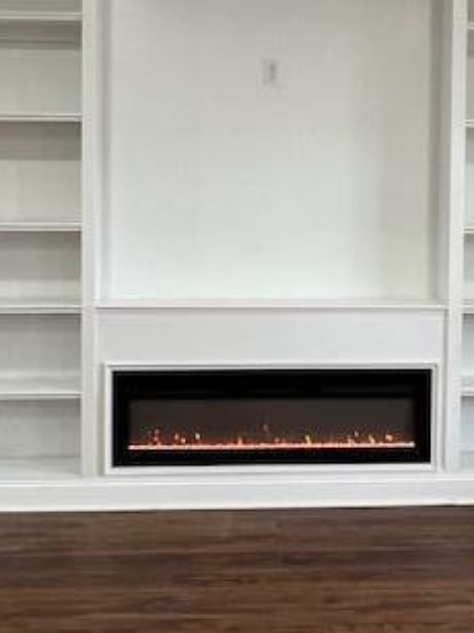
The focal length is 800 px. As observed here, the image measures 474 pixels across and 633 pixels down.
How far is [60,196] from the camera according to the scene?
3665 millimetres

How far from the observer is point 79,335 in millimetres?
3783

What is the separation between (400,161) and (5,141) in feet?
5.99

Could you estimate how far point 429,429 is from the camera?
3.59 metres

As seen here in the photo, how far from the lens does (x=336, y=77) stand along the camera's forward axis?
363cm

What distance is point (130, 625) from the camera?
8.91 ft

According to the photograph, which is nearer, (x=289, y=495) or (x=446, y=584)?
(x=446, y=584)

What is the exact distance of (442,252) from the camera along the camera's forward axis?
351 centimetres

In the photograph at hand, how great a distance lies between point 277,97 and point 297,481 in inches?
68.7

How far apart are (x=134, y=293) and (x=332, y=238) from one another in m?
0.96

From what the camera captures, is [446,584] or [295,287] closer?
[446,584]

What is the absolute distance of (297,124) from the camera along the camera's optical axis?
3.66 m

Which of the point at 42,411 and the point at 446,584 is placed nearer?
the point at 446,584

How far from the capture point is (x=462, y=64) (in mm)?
3351

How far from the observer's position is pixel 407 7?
3.57 meters

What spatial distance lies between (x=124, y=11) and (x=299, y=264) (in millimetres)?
1430

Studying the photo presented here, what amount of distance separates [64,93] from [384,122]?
1478 millimetres

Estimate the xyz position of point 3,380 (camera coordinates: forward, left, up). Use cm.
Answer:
(371, 104, -27)

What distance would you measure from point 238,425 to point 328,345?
55 cm

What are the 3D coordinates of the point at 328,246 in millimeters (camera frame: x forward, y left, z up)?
(3751, -437, 337)

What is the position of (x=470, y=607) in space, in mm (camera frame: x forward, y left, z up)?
(2776, -794, -971)
